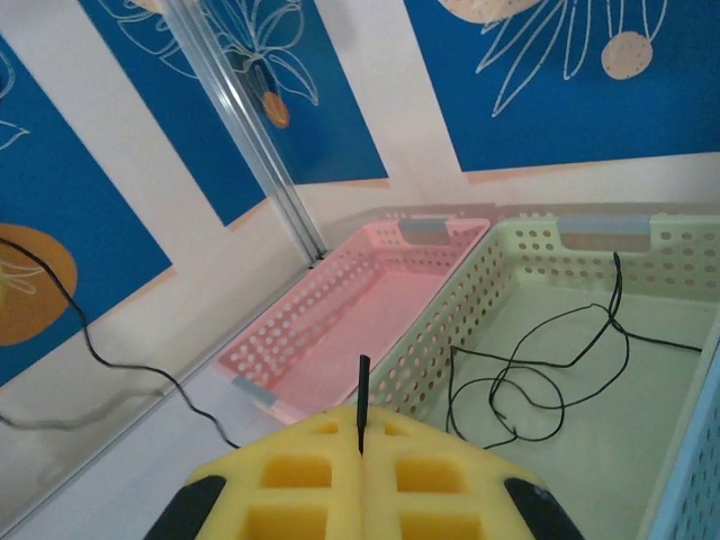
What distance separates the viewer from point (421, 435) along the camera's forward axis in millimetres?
77

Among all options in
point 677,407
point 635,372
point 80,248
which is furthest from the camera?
point 80,248

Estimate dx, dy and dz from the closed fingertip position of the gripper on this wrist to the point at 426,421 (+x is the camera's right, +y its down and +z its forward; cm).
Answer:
(6.1, 10.3, 30.5)

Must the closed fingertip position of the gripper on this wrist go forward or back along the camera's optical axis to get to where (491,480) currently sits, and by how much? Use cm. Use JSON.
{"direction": "back", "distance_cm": 3.1}

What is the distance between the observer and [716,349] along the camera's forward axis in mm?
255

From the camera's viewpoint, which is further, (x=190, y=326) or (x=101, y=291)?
(x=190, y=326)

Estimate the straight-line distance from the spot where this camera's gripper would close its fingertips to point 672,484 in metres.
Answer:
0.200

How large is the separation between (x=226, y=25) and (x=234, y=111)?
13.4 cm

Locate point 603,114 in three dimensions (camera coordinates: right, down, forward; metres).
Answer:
(0.213, -0.135, 0.379)

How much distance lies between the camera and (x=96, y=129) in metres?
0.632

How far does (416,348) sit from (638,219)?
0.224 meters

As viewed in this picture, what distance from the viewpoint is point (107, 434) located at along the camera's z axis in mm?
680

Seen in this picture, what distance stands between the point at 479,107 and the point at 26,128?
1.903 ft

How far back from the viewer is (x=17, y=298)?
0.592 m

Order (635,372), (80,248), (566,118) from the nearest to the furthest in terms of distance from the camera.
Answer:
(635,372) < (566,118) < (80,248)

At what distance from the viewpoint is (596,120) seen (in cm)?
38.7

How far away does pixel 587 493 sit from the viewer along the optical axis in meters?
0.296

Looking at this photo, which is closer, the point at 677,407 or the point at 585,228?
the point at 677,407

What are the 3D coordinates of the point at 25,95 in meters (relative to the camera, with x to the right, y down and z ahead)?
(-0.438, -0.231, 0.577)

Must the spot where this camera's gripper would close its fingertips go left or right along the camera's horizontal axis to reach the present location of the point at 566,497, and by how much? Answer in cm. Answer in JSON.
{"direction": "right", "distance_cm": 14.1}

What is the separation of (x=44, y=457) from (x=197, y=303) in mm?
303

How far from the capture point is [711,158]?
346 millimetres

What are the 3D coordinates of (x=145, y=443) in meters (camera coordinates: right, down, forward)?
(-0.273, 0.224, 0.564)

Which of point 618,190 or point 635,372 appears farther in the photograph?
point 618,190

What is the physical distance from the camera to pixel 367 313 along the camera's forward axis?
0.587m

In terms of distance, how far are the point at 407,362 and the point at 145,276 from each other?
49.0 cm

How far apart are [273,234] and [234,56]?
0.306m
